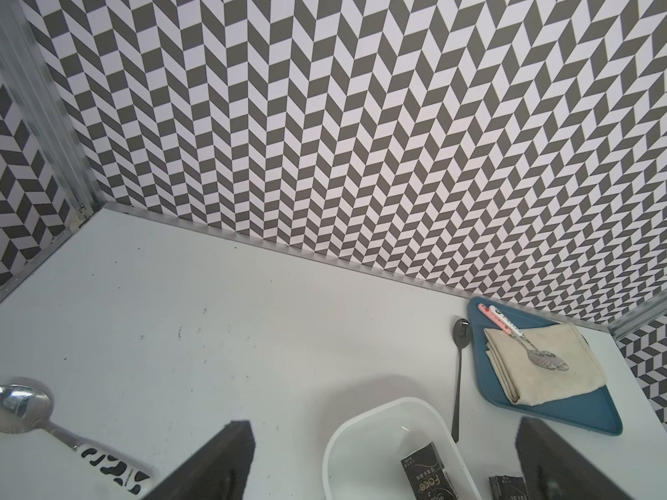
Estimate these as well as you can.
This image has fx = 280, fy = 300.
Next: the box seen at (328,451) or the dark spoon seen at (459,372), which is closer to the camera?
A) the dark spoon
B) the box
B) the box
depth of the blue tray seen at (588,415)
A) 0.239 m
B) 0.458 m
B) 0.458 m
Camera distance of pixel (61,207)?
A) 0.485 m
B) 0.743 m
A) 0.485 m
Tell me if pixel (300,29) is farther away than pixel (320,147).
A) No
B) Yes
A) No
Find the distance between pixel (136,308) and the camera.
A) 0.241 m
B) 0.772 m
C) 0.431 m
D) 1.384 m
C) 0.431 m
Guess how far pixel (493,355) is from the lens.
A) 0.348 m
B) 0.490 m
B) 0.490 m
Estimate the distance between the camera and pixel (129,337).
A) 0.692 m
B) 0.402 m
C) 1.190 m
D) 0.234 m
B) 0.402 m
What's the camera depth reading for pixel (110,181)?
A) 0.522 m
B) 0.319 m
A) 0.522 m
